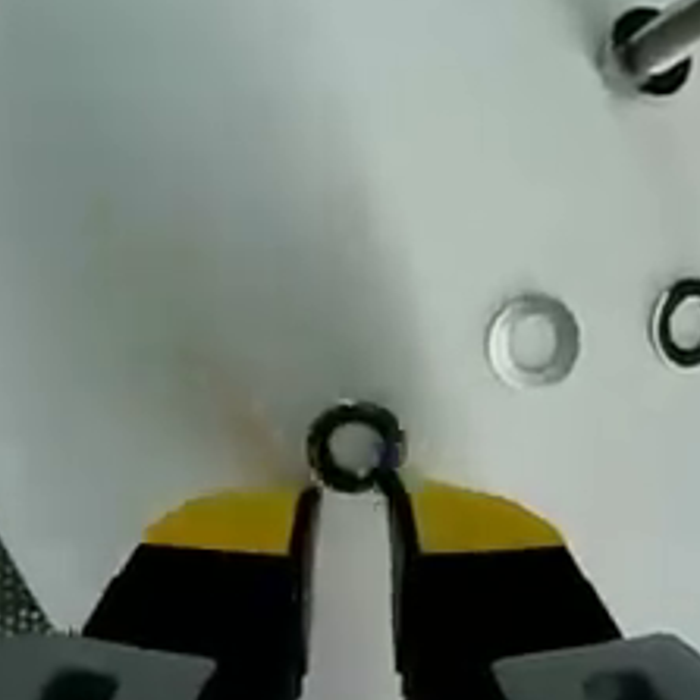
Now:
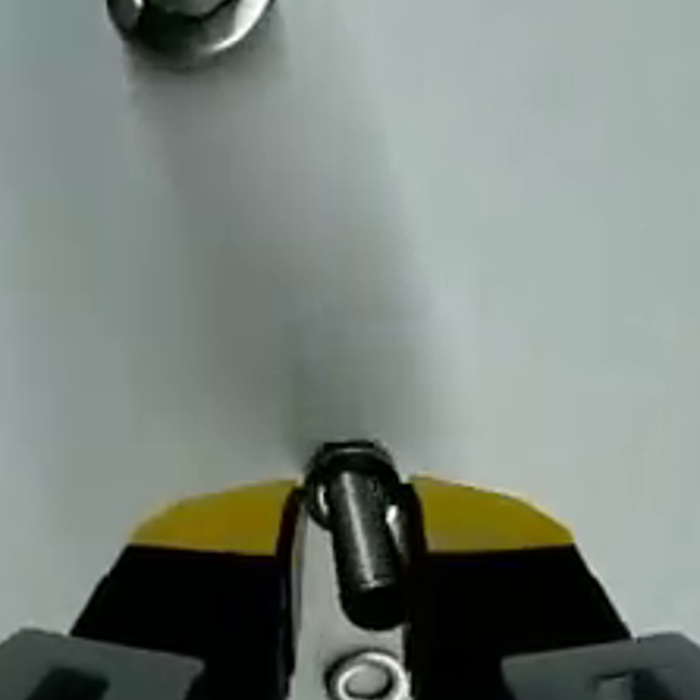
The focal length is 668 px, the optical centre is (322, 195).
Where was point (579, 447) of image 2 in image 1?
out of view
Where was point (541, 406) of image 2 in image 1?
out of view
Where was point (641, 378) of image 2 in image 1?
out of view
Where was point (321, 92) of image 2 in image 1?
out of view
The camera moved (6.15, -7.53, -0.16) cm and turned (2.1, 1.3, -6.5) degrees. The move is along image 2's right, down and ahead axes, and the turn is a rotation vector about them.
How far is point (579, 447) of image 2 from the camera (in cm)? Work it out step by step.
In image 1: out of view, so can't triangulate
Depth by eye: about 13.9 cm
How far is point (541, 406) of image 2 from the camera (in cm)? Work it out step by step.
In image 1: out of view, so can't triangulate
Depth by eye: about 14.0 cm
